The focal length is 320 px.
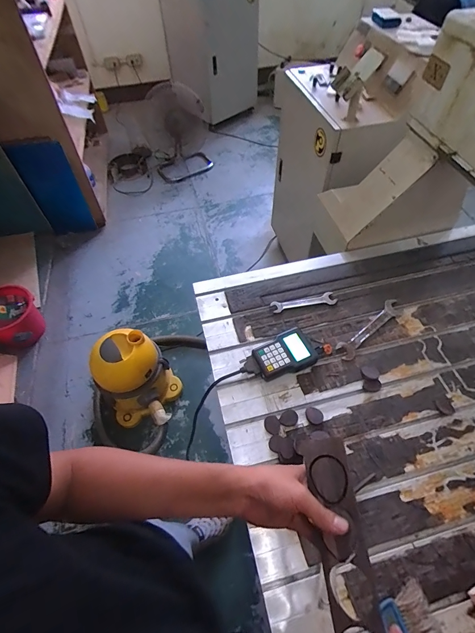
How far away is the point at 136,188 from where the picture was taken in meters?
2.551

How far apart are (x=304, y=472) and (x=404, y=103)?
1310 mm

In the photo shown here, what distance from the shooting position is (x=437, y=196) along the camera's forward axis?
3.241ft

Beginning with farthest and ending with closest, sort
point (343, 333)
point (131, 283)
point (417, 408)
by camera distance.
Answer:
1. point (131, 283)
2. point (343, 333)
3. point (417, 408)

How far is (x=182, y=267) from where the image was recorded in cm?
208.0

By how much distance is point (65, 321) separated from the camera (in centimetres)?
182.2

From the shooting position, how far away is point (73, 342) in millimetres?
1769

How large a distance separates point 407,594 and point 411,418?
0.332 metres

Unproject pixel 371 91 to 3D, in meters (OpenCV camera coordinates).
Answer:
(0.548, -0.918, 1.324)

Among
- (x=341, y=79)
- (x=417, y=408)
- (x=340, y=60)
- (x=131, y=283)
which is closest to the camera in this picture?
(x=417, y=408)

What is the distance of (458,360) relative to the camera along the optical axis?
84.3 centimetres

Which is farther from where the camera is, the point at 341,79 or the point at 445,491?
the point at 341,79

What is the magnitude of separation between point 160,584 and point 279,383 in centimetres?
51.9

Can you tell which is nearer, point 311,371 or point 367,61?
point 311,371

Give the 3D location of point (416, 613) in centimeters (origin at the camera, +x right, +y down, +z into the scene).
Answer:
(30.6, 50.9, 55.6)

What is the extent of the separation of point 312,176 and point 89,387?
162.5 cm

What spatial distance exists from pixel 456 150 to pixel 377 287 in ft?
1.261

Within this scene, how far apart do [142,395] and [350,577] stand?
3.352 ft

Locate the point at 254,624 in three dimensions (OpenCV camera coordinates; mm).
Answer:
(58, 1062, 1119)

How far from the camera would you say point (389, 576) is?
596mm

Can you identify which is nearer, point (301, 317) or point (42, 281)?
point (301, 317)

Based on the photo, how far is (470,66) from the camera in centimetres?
71.7

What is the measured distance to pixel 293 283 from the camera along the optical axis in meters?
0.987
